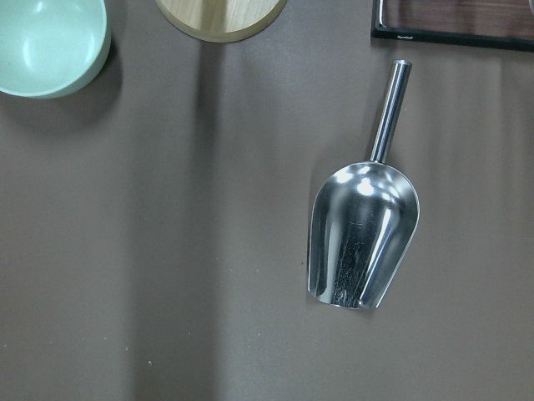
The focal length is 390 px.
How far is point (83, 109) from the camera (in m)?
0.40
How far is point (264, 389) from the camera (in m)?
0.39
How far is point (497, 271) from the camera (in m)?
0.40
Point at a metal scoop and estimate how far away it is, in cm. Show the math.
Location: (365, 206)
Opposite edges: (341, 169), (418, 208)
Size in the image = √((418 − 341)² + (208 − 169)²) = 86 px
Real size ≈ 8.0 cm
Depth = focal length × real size ÷ size in the image = 390 × 8.0 ÷ 86 = 36.3 cm
